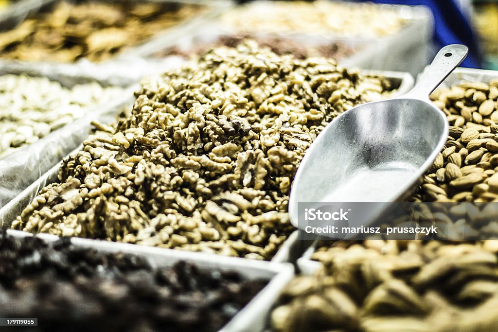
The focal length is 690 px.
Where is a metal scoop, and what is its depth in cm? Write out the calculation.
Position in the image: (377, 146)
Edges: (290, 216), (467, 53)
Span in pixels = √((467 - 290)² + (216 - 53)²) = 241 px
Actual span ≈ 20.6 cm
Distance from the camera = focal length · actual span / span in pixels = 690 · 20.6 / 241 = 59.0 cm
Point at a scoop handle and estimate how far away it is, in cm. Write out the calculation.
Position in the image: (438, 70)
Edges: (413, 97), (462, 44)
Span in pixels = √((462 - 413)² + (97 - 44)²) = 72 px
Actual span ≈ 6.5 cm
Distance from the camera = focal length · actual span / span in pixels = 690 · 6.5 / 72 = 62.3 cm
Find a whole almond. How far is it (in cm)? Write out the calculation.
Position in the image: (468, 181)
Edges: (450, 185), (485, 175)
Span in pixels = √((485 - 450)² + (185 - 175)²) = 36 px
Actual span ≈ 2.9 cm
Distance from the camera = focal length · actual span / span in pixels = 690 · 2.9 / 36 = 55.6 cm
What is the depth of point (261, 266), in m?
0.49
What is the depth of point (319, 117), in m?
0.63
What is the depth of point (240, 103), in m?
0.63
